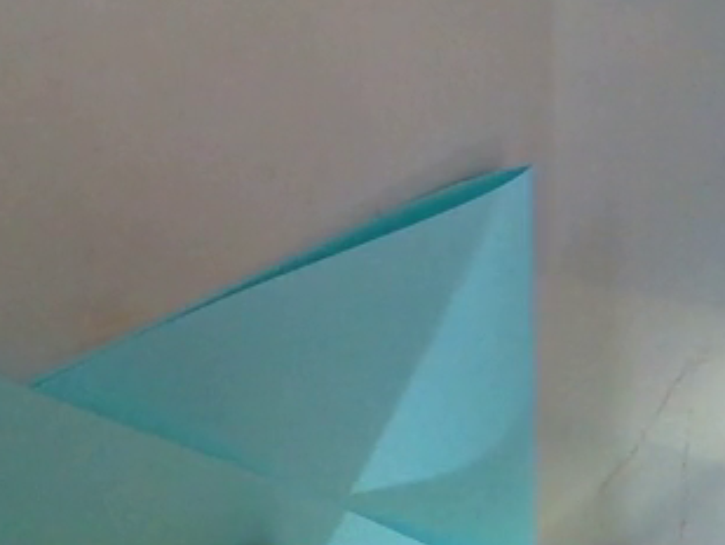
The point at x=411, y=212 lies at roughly 10.4 cm from the camera.
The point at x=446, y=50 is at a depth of 10.3 cm.
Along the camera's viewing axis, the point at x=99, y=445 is 7.5 cm out.
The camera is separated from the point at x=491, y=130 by 11.3 cm.
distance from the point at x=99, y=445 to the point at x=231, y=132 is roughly 2.9 cm
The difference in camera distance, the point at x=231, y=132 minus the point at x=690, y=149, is -7.9 cm.
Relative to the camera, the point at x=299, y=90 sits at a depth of 8.7 cm.
